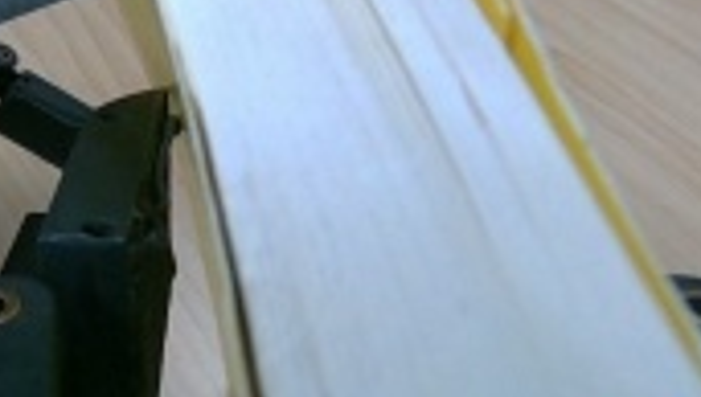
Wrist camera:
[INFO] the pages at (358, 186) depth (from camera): 0.071 m.
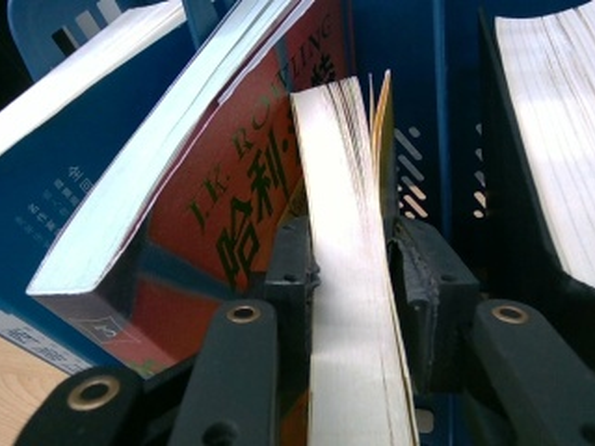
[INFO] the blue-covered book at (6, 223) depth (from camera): 0.126 m.
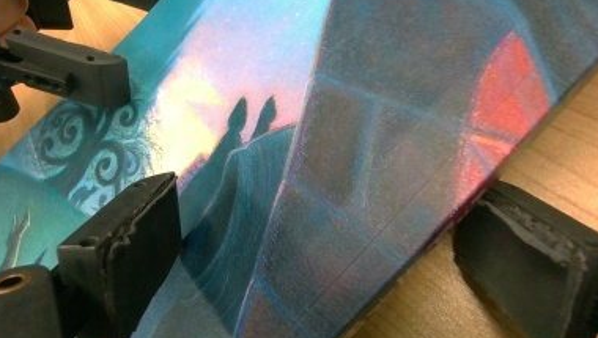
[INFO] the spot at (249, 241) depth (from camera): 0.087 m.
